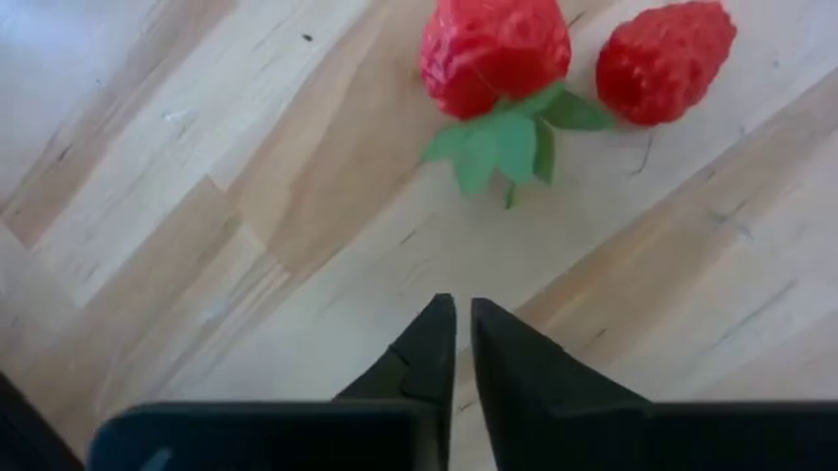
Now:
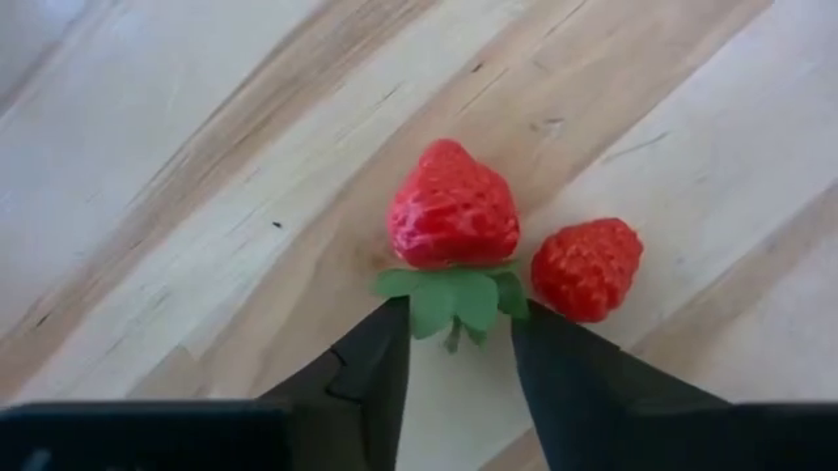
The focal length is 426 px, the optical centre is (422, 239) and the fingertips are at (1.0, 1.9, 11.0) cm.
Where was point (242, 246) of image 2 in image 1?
[270, 63]
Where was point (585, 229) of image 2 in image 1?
[668, 12]
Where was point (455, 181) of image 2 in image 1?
out of view
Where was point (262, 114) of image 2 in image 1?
out of view
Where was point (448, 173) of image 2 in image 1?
out of view
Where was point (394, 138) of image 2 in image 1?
out of view
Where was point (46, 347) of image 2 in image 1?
[69, 182]
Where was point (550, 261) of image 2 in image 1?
[622, 52]
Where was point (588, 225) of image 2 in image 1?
[670, 12]
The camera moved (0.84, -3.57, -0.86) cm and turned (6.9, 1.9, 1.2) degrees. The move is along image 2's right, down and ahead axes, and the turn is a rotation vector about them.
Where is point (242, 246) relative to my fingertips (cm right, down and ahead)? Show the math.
In image 1: (270, 63)
Lens distortion: small
With the camera's turn undone = (270, 63) rotated by (-6.9, -1.9, -1.2) degrees = (257, 122)
Disparity in y = 122 - 246 = -124 px
Pixels from centre = 122 - 239 = -117 px
Depth = (focal length * move down - pixels from centre * move ahead) / disparity = (426 * (-3.57) - (-117) * (-0.86)) / (-124) = (-1520.82 - 100.62) / (-124) = -1621.44 / (-124) = 13.1 cm
Right of the camera = (x - centre x) * depth / focal length = (242 - 422) * 13.1 / 426 = -5.5 cm
Down from the camera = (y - centre y) * depth / focal length = (246 - 239) * 13.1 / 426 = 0.2 cm
Offset = (right, down, depth) - fingertips = (-5.5, 0.2, 13.1) - (1.0, 1.9, 11.0) = (-6.5, -1.7, 2.1) cm
Between the fingers? no
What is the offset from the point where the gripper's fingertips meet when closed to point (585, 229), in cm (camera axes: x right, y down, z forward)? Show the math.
In image 1: (668, 12)
Lens distortion: small
With the camera's turn undone = (668, 12) rotated by (-6.9, -1.9, -1.2) degrees = (633, 73)
Disparity in y = 73 - 229 = -156 px
Pixels from centre = 73 - 239 = -166 px
Depth = (focal length * move down - pixels from centre * move ahead) / disparity = (426 * (-3.57) - (-166) * (-0.86)) / (-156) = (-1520.82 - 142.76) / (-156) = -1663.58 / (-156) = 10.7 cm
Right of the camera = (x - centre x) * depth / focal length = (585 - 422) * 10.7 / 426 = 4.1 cm
Down from the camera = (y - centre y) * depth / focal length = (229 - 239) * 10.7 / 426 = -0.3 cm
Offset = (right, down, depth) - fingertips = (4.1, -0.3, 10.7) - (1.0, 1.9, 11.0) = (3.1, -2.2, -0.3) cm
Between the fingers? no
